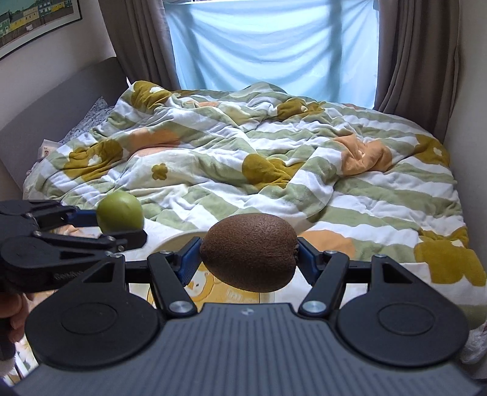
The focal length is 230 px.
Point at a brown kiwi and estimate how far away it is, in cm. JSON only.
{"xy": [250, 251], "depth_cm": 11.0}
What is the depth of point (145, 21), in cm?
101.1
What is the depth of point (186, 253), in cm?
10.6
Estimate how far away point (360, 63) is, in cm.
102.1
